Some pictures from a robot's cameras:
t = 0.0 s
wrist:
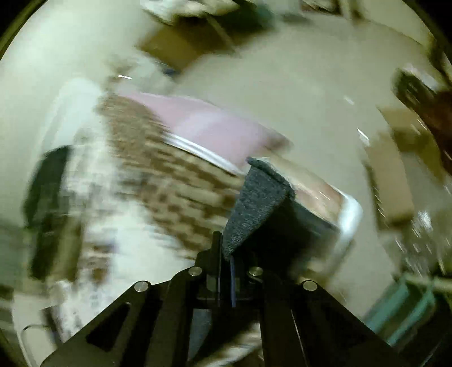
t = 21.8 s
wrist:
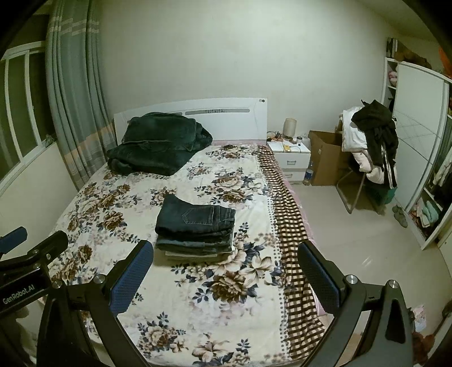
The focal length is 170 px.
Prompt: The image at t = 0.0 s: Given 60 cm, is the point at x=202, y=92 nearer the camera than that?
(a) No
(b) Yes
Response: a

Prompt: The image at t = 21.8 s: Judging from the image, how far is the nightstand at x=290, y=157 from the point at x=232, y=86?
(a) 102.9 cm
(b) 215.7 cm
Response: a

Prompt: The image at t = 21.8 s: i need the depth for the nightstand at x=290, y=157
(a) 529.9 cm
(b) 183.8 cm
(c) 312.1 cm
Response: b

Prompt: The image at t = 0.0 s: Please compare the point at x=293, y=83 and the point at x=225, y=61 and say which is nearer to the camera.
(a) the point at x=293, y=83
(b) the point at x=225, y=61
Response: a

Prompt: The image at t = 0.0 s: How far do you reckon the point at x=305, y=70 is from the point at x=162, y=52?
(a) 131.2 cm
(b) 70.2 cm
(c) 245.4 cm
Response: a

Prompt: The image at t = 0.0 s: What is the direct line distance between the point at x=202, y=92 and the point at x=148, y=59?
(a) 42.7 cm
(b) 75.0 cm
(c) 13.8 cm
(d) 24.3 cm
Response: b

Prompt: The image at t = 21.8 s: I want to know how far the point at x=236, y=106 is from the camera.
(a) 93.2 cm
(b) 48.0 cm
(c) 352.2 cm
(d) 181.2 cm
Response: d

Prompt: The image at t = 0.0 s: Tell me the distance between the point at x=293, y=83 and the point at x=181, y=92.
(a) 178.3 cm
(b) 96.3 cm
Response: b

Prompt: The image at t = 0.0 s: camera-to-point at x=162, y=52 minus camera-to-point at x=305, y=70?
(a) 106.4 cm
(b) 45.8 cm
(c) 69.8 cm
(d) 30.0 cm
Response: b

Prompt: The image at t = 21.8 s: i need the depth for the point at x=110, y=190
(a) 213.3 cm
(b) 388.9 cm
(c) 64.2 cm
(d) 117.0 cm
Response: d

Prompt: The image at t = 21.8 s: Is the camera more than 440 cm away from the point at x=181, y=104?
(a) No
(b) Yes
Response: a

